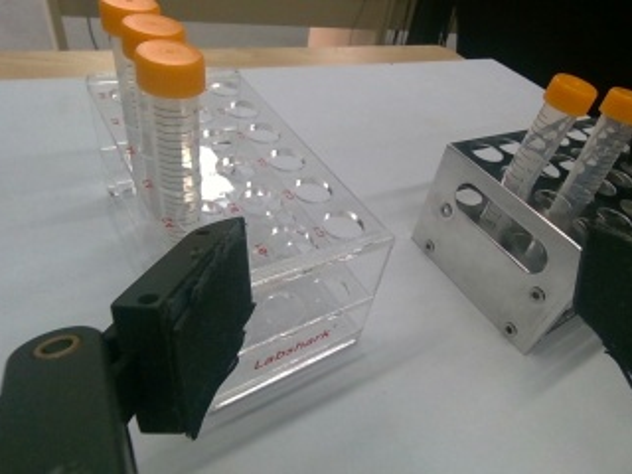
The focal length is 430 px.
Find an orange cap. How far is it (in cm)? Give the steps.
Location: (170, 68)
Edge pixels: (135, 69), (204, 69)
Size in the image = 204 - 135 = 69 px
Physical size: about 2.0 cm
Depth = focal length * physical size / size in the image = 430 * 2.0 / 69 = 12.5 cm
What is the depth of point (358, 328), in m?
0.207
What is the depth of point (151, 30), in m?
0.145
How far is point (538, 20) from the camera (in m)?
1.202
